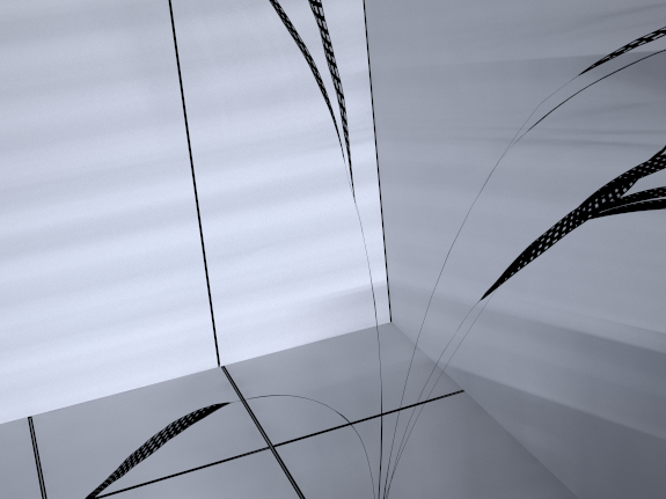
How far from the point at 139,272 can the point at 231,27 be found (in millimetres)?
797

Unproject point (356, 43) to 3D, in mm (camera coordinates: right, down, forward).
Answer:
(72, -645, 3151)

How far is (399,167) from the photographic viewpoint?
10.3ft

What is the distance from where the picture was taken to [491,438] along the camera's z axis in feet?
9.25

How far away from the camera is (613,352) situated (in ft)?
7.35

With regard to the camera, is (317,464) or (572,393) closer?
(572,393)

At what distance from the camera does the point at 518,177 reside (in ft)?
8.05

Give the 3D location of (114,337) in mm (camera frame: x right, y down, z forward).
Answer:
(-671, 265, 3181)

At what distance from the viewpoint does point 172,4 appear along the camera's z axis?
2909 mm

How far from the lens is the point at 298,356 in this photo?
3.36m

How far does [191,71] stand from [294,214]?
22.8 inches

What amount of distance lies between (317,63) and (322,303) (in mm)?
804

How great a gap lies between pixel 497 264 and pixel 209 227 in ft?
3.16

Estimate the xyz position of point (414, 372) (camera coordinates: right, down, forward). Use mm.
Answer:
(249, 372, 3192)

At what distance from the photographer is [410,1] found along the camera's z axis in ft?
9.18

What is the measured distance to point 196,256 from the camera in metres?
3.19

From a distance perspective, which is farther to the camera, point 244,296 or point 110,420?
point 244,296

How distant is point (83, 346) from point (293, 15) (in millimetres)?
1191

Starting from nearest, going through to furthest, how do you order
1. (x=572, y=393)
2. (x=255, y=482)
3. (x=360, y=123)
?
(x=572, y=393) < (x=255, y=482) < (x=360, y=123)

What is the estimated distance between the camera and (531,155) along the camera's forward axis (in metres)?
2.37

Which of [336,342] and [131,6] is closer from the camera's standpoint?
[131,6]

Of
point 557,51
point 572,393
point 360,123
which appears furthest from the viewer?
point 360,123

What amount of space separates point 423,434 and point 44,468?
3.43 feet
